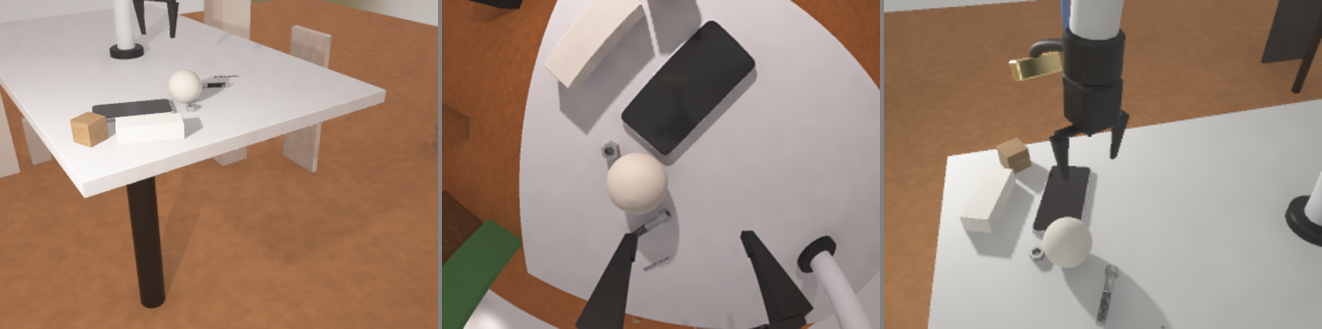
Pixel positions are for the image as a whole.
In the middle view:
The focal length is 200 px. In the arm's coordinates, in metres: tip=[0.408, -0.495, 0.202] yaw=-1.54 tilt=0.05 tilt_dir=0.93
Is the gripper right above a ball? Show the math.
Ball: at (637, 183)
Going straight down, the gripper lands at: (683, 160)
Error right in the picture: about -0.044 m
Error up in the picture: about 0.001 m
Picture right, in the arm's axes = (cos(yaw), sin(yaw)) = (cos(-1.54), sin(-1.54)) = (0.031, -1.000)
Picture up, in the arm's axes = (-sin(yaw), cos(yaw)) = (1.000, 0.031)
Move = error right * picture right + error up * picture up = -0.044 * (0.031, -1.000) + 0.001 * (1.000, 0.031) = (0.000, 0.044) m
Target = tip + move = (0.408, -0.495) + (0.000, 0.044) = (0.408, -0.451) m
Distance to move = sqrt(0.000^2 + 0.044^2) = 0.044 m
Lined up (within 0.02 m)? 0.044 >= 0.02, so no
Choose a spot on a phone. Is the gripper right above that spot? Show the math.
Phone: at (688, 87)
Going straight down, the gripper lands at: (683, 160)
Error right in the picture: about 0.003 m
Error up in the picture: about 0.085 m
Picture right, in the arm's axes = (cos(yaw), sin(yaw)) = (cos(-1.54), sin(-1.54)) = (0.031, -1.000)
Picture up, in the arm's axes = (-sin(yaw), cos(yaw)) = (1.000, 0.031)
Move = error right * picture right + error up * picture up = 0.003 * (0.031, -1.000) + 0.085 * (1.000, 0.031) = (0.085, 0.000) m
Target = tip + move = (0.408, -0.495) + (0.085, 0.000) = (0.493, -0.495) m
Distance to move = sqrt(0.085^2 + 0.000^2) = 0.085 m
Lined up (within 0.02 m)? 0.085 >= 0.02, so no
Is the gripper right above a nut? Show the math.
Nut: at (607, 153)
Going straight down, the gripper lands at: (683, 160)
Error right in the picture: about -0.091 m
Error up in the picture: about 0.010 m
Picture right, in the arm's axes = (cos(yaw), sin(yaw)) = (cos(-1.54), sin(-1.54)) = (0.031, -1.000)
Picture up, in the arm's axes = (-sin(yaw), cos(yaw)) = (1.000, 0.031)
Move = error right * picture right + error up * picture up = -0.091 * (0.031, -1.000) + 0.010 * (1.000, 0.031) = (0.007, 0.091) m
Target = tip + move = (0.408, -0.495) + (0.007, 0.091) = (0.415, -0.404) m
Distance to move = sqrt(0.007^2 + 0.091^2) = 0.091 m
Lined up (within 0.02 m)? 0.091 >= 0.02, so no
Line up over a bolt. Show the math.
Bolt: at (654, 222)
Going straight down, the gripper lands at: (683, 160)
Error right in the picture: about -0.035 m
Error up in the picture: about -0.082 m
Picture right, in the arm's axes = (cos(yaw), sin(yaw)) = (cos(-1.54), sin(-1.54)) = (0.031, -1.000)
Picture up, in the arm's axes = (-sin(yaw), cos(yaw)) = (1.000, 0.031)
Move = error right * picture right + error up * picture up = -0.035 * (0.031, -1.000) + (-0.082) * (1.000, 0.031) = (-0.083, 0.032) m
Target = tip + move = (0.408, -0.495) + (-0.083, 0.032) = (0.325, -0.463) m
Distance to move = sqrt((-0.083)^2 + 0.032^2) = 0.089 m
Lined up already (within 0.02 m)? 0.089 >= 0.02, so no
